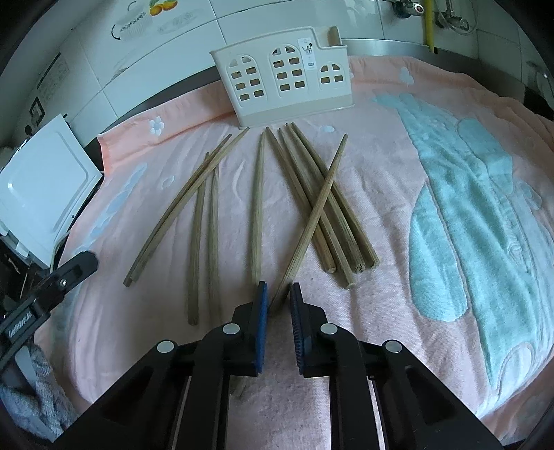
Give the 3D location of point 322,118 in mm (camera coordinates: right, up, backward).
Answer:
(67, 168, -270)

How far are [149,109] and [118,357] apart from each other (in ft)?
1.562

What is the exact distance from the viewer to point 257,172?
0.216 m

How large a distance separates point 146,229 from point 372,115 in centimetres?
33.5

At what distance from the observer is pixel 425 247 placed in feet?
0.395

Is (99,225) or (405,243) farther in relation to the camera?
(99,225)

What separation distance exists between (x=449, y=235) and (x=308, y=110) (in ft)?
0.864

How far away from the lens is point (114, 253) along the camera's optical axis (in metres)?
0.206

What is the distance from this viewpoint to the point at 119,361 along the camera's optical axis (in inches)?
4.77

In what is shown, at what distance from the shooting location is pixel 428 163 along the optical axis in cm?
16.6

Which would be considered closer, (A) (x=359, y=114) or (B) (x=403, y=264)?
(B) (x=403, y=264)

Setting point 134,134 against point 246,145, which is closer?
point 246,145

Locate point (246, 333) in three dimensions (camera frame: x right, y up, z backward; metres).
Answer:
(-0.012, -0.039, -0.078)

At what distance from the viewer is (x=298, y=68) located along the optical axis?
23.0 centimetres

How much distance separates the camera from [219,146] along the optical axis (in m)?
0.286

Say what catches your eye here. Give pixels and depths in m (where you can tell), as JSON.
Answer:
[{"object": "pink towel", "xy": [398, 179], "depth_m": 0.163}, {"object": "cream utensil holder", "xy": [283, 78], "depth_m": 0.242}, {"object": "white appliance", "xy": [41, 186]}]

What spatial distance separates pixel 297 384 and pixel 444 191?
7.37 inches

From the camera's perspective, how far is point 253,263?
0.481 feet
